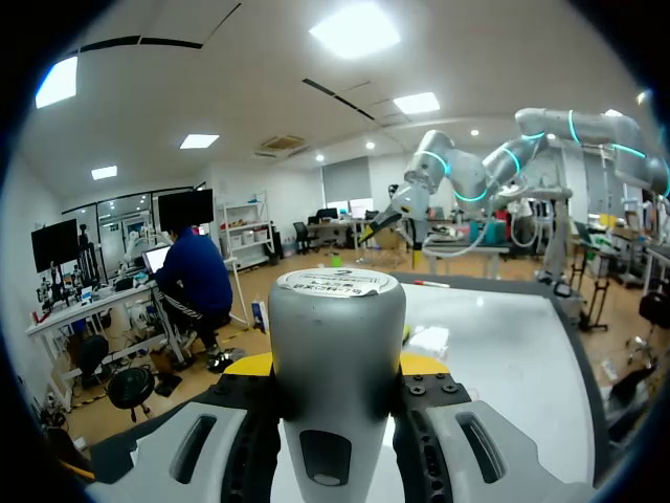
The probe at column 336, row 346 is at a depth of 2.6 in.
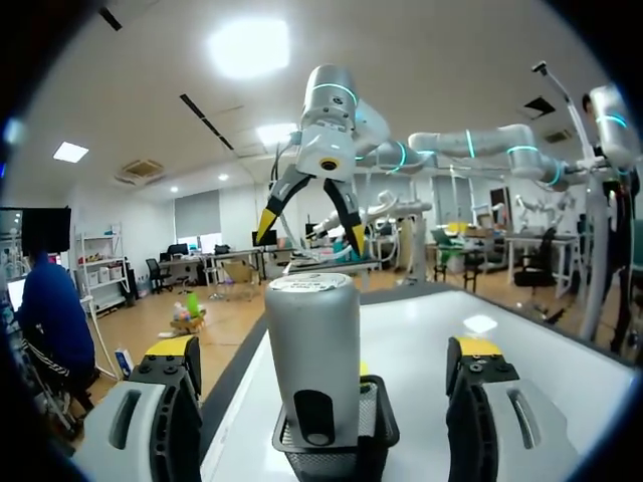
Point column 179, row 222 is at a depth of 180.5 in.
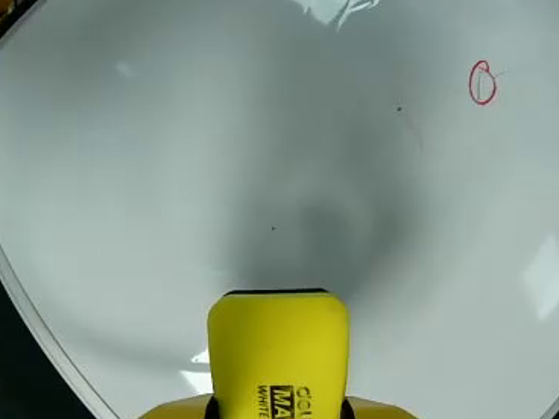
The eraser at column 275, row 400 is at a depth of 3.4 in.
